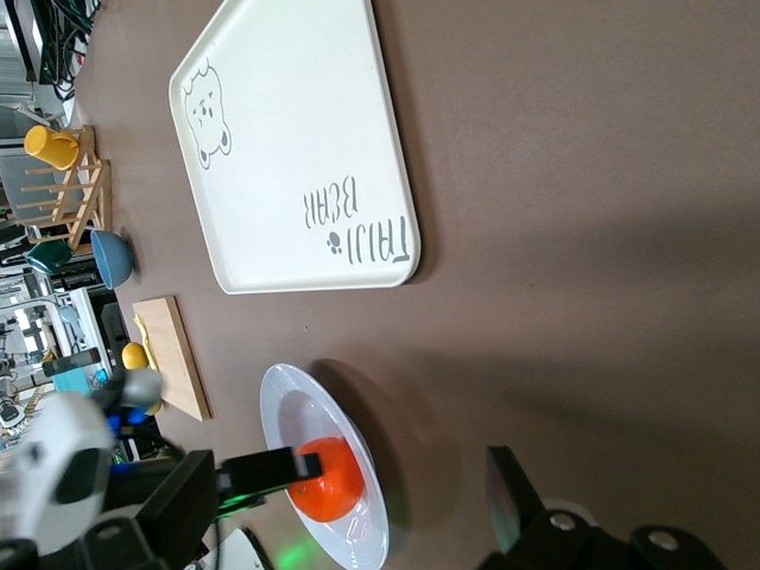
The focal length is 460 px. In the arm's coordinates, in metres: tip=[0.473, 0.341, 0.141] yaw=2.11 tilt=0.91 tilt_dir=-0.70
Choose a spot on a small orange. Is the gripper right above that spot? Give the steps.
Small orange: at (325, 498)
Going straight down, the gripper lands at: (562, 334)
Error right in the picture ~ -0.174 m
Error up in the picture ~ -0.219 m
Picture right, in the arm's axes = (cos(yaw), sin(yaw)) = (cos(2.11), sin(2.11)) = (-0.513, 0.858)
Picture up, in the arm's axes = (-sin(yaw), cos(yaw)) = (-0.858, -0.513)
Move = error right * picture right + error up * picture up = -0.174 * (-0.513, 0.858) + (-0.219) * (-0.858, -0.513) = (0.277, -0.037) m
New position = tip + move = (0.473, 0.341) + (0.277, -0.037) = (0.750, 0.304) m
Distance to move = sqrt(0.277**2 + (-0.037)**2) = 0.279 m
Lined up (within 0.02 m)? 0.279 >= 0.02, so no
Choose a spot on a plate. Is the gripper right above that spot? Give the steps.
Plate: at (299, 412)
Going straight down, the gripper lands at: (562, 334)
Error right in the picture ~ -0.274 m
Error up in the picture ~ -0.196 m
Picture right, in the arm's axes = (cos(yaw), sin(yaw)) = (cos(2.11), sin(2.11)) = (-0.513, 0.858)
Picture up, in the arm's axes = (-sin(yaw), cos(yaw)) = (-0.858, -0.513)
Move = error right * picture right + error up * picture up = -0.274 * (-0.513, 0.858) + (-0.196) * (-0.858, -0.513) = (0.309, -0.135) m
New position = tip + move = (0.473, 0.341) + (0.309, -0.135) = (0.782, 0.206) m
Distance to move = sqrt(0.309**2 + (-0.135)**2) = 0.337 m
Lined up (within 0.02 m)? 0.337 >= 0.02, so no
